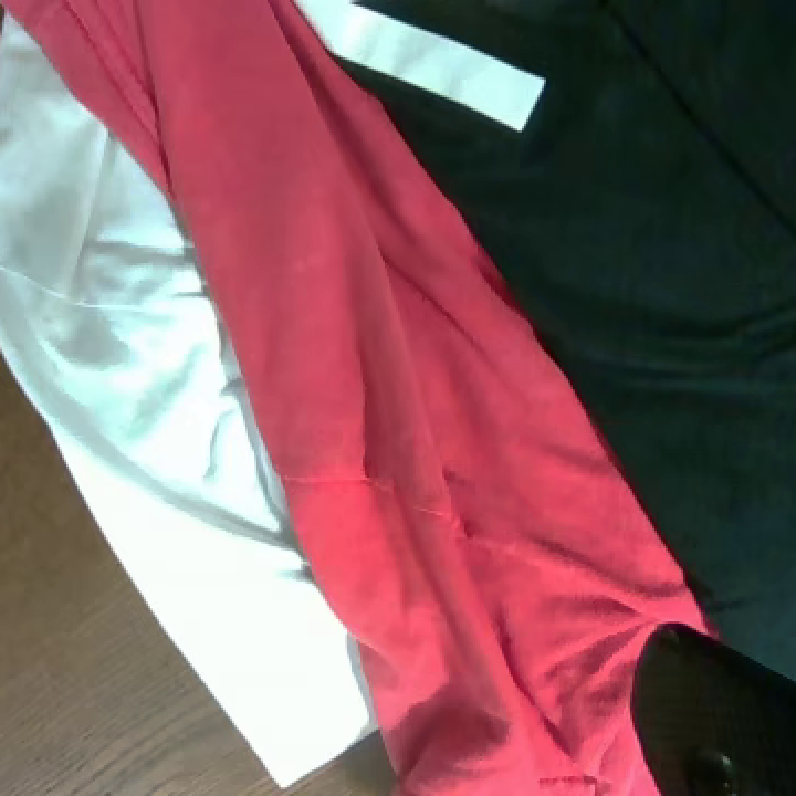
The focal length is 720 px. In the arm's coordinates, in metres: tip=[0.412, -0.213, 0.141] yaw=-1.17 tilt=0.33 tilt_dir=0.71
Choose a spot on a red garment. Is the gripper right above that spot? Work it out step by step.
Red garment: at (496, 573)
Spot straight below the gripper: (346, 459)
Error right in the picture ≈ 0.048 m
Error up in the picture ≈ -0.036 m
Picture right, in the arm's axes = (cos(yaw), sin(yaw)) = (cos(-1.17), sin(-1.17)) = (0.390, -0.921)
Picture up, in the arm's axes = (-sin(yaw), cos(yaw)) = (0.921, 0.390)
Move = error right × picture right + error up × picture up = 0.048 × (0.390, -0.921) + (-0.036) × (0.921, 0.390) = (-0.014, -0.058) m
Goal = tip + move = (0.412, -0.213) + (-0.014, -0.058) = (0.398, -0.271) m
Length of the move = √((-0.014)² + (-0.058)²) = 0.060 m
Lined up (within 0.02 m)? 0.060 ≥ 0.02, so no
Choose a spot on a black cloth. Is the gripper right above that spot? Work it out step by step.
Black cloth: at (737, 211)
Spot straight below the gripper: (346, 459)
Error right in the picture ≈ 0.108 m
Error up in the picture ≈ 0.074 m
Picture right, in the arm's axes = (cos(yaw), sin(yaw)) = (cos(-1.17), sin(-1.17)) = (0.390, -0.921)
Picture up, in the arm's axes = (-sin(yaw), cos(yaw)) = (0.921, 0.390)
Move = error right × picture right + error up × picture up = 0.108 × (0.390, -0.921) + 0.074 × (0.921, 0.390) = (0.110, -0.071) m
Goal = tip + move = (0.412, -0.213) + (0.110, -0.071) = (0.522, -0.284) m
Length of the move = √(0.110² + (-0.071)²) = 0.131 m
Lined up (within 0.02 m)? 0.131 ≥ 0.02, so no
